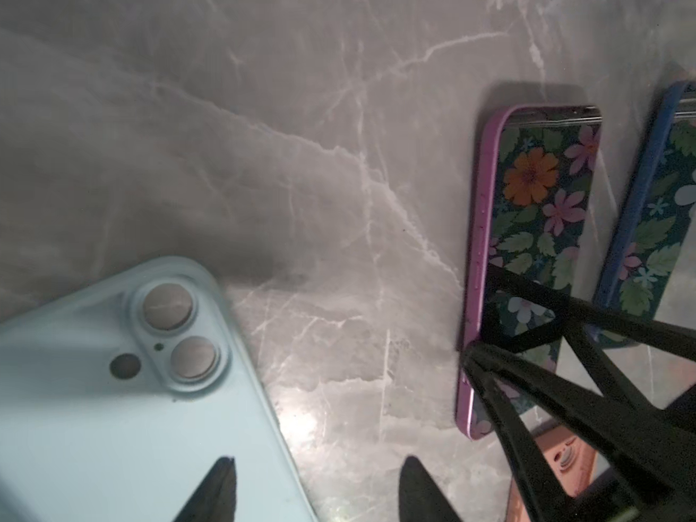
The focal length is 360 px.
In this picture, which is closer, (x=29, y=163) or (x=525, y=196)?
(x=29, y=163)

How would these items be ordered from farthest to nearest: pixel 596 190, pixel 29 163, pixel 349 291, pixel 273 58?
1. pixel 596 190
2. pixel 349 291
3. pixel 273 58
4. pixel 29 163

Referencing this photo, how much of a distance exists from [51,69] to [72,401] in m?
0.08

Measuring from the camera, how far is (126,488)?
0.10 meters

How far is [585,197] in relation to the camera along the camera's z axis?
176 mm

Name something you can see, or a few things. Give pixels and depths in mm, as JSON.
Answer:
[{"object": "light-blue phone case", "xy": [78, 422], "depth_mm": 94}]

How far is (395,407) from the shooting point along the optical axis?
160mm

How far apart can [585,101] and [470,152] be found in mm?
77

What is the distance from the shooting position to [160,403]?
10.5 cm

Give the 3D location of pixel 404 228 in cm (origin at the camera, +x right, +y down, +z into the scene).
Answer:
(2.1, -1.1, 14.0)

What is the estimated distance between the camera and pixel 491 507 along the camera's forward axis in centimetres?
22.5

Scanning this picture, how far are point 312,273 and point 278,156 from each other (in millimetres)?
38

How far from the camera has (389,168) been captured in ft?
0.43

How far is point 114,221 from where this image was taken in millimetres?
89

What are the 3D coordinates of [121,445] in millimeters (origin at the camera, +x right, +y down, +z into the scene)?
(-70, 53, 101)

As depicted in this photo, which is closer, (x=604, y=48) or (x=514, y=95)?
(x=514, y=95)

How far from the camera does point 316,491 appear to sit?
0.15 metres

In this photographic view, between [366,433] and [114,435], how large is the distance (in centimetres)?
9.8
